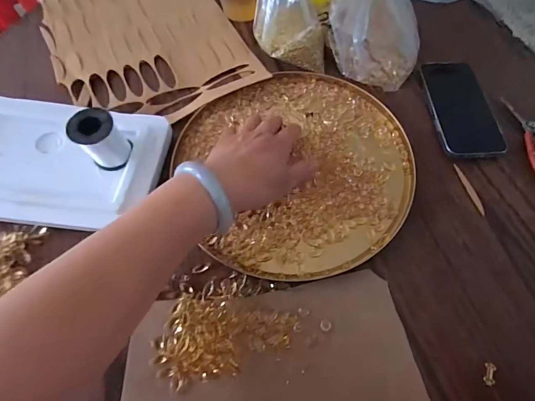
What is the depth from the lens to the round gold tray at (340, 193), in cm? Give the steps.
Opposite edges: (170, 173), (415, 173)
Real span across the view ≈ 29.4 cm
Span in the image = 415 − 170 = 245 px
Focal length ≈ 330 px
Depth = focal length × real span / span in the image = 330 × 29.4 / 245 = 39.6 cm
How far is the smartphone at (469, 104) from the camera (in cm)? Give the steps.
Opposite edges: (440, 63), (479, 157)
Real span across the view ≈ 13.6 cm
Span in the image = √((479 − 440)² + (157 − 63)²) = 102 px
Depth = focal length × real span / span in the image = 330 × 13.6 / 102 = 44.0 cm
